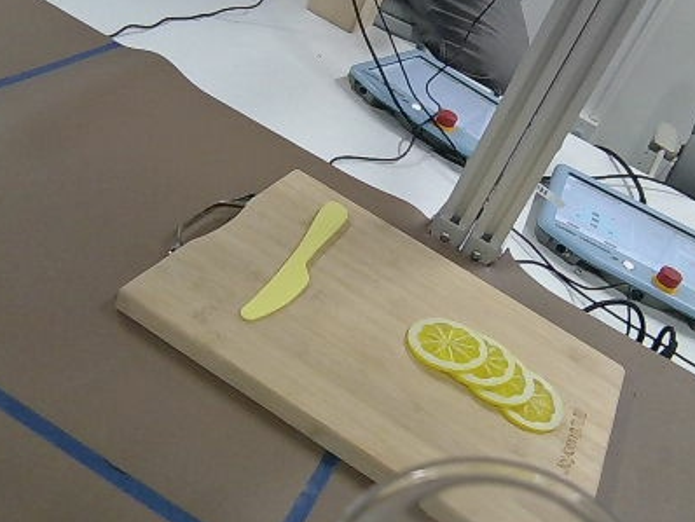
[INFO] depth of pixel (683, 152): 2027 millimetres
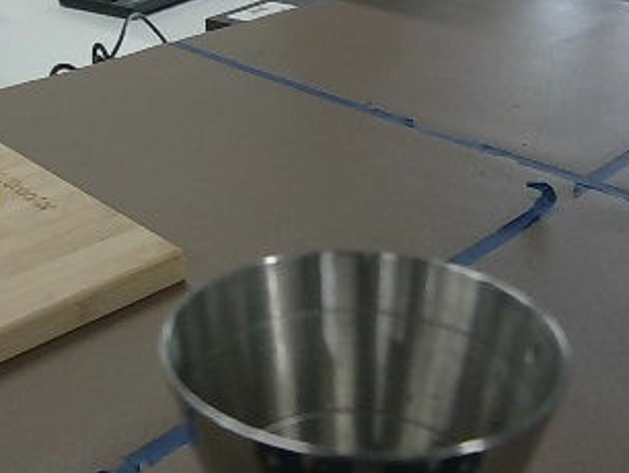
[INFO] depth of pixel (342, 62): 772 millimetres
